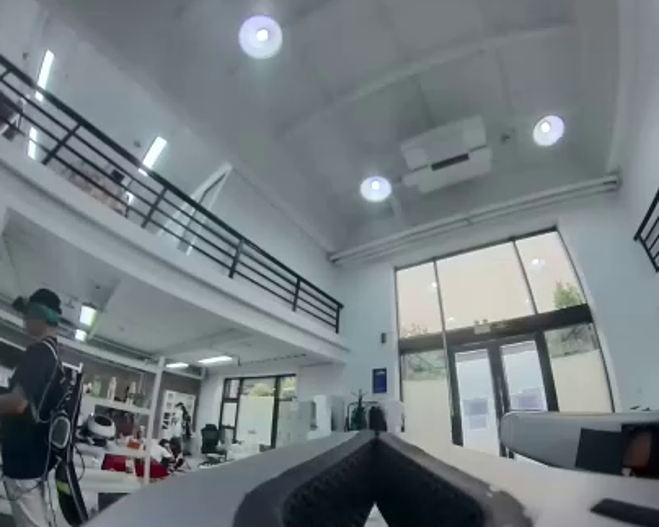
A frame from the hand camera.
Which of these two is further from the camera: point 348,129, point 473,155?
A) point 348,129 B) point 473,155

A

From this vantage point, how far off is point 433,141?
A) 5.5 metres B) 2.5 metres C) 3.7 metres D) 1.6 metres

C

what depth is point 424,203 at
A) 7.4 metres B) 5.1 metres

B

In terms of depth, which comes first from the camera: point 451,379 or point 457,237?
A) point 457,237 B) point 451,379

B

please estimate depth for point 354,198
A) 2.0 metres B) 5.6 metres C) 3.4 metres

B

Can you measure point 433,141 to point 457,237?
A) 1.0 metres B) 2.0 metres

B

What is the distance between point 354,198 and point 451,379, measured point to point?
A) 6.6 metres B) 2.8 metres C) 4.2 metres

C

